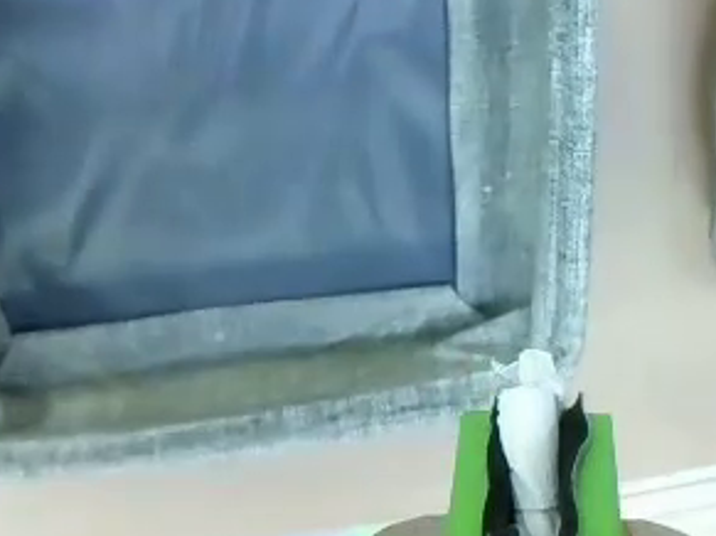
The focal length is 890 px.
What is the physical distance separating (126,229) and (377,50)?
13.3 cm

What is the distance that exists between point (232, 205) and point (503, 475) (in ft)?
0.864

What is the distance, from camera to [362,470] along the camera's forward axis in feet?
1.499

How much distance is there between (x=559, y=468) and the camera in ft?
0.442

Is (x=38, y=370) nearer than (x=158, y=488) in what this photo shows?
Yes

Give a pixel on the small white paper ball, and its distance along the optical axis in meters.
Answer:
[535, 399], 0.138 meters

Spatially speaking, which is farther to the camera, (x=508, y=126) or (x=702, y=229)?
(x=702, y=229)

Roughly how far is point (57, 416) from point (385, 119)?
19.4cm

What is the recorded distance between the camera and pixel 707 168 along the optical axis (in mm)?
386

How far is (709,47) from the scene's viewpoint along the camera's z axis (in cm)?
36.0

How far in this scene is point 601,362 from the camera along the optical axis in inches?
17.02

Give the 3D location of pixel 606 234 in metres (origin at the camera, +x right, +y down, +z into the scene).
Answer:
(0.114, -0.015, 0.400)

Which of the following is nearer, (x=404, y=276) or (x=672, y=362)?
(x=404, y=276)

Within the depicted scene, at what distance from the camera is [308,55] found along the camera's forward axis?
351 millimetres

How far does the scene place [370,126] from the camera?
0.365 metres

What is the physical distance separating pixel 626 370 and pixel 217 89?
24.2 centimetres

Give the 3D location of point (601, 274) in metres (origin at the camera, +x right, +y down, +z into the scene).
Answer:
(0.114, 0.003, 0.410)

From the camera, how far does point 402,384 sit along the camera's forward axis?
0.366 metres
